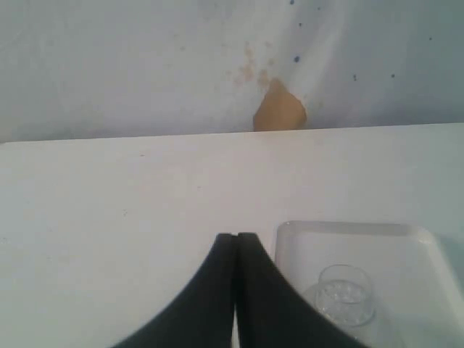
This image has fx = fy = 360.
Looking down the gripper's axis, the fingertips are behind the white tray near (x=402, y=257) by 221 millimetres.
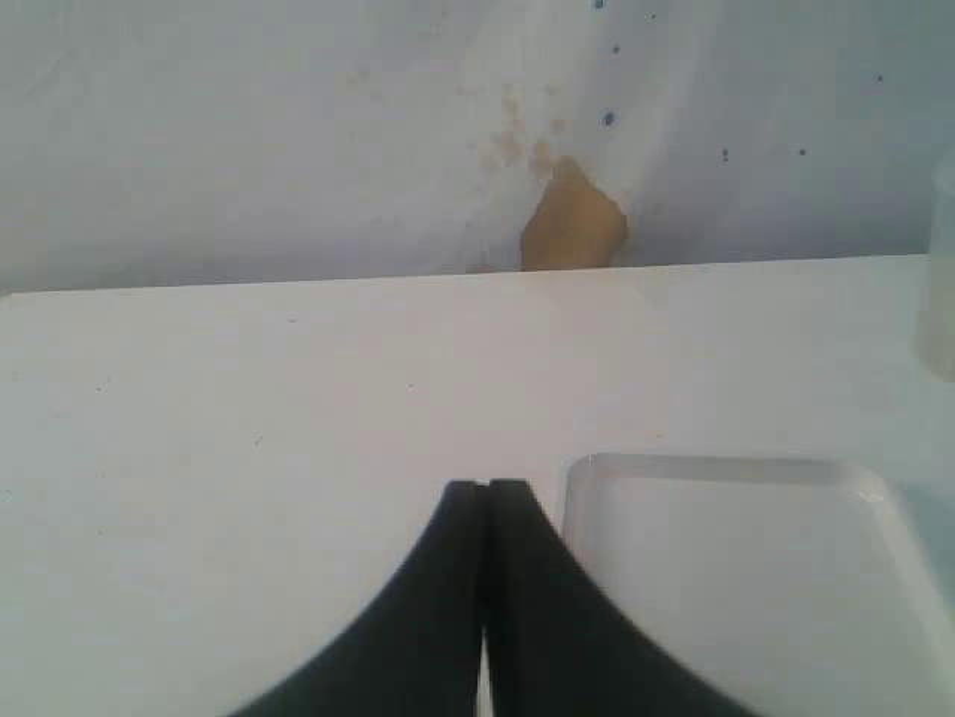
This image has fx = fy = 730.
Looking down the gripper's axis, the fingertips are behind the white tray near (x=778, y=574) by 190 millimetres.
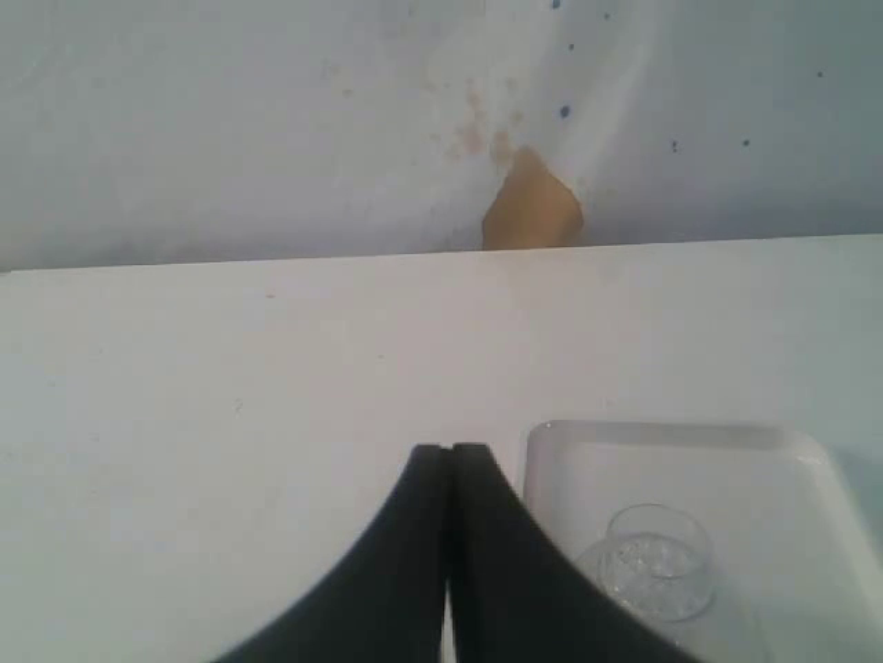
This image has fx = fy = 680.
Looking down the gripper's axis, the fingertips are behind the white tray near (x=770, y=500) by 213 millimetres.
